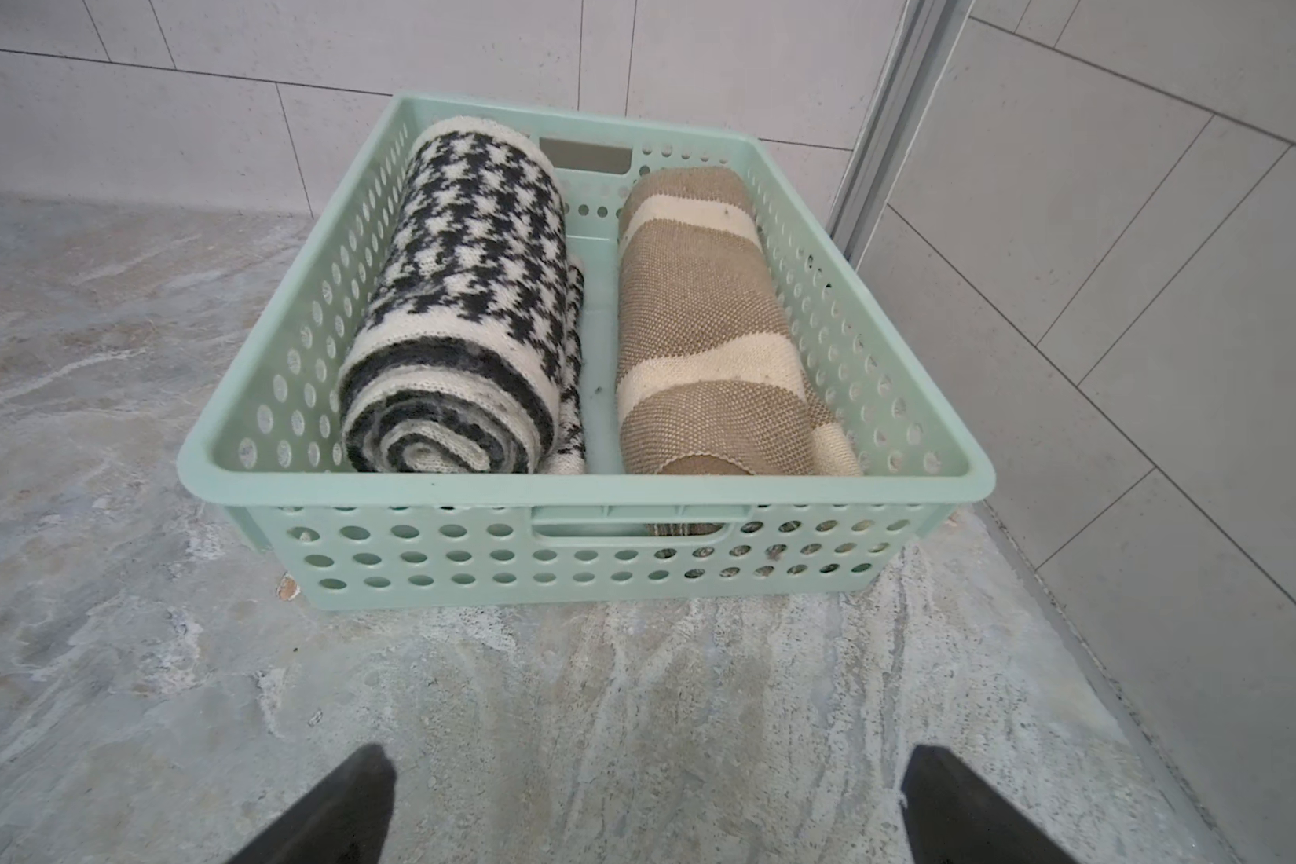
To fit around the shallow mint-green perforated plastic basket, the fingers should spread 254 mm.
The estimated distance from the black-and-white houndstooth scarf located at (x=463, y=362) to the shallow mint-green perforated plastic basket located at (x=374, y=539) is 66 mm.
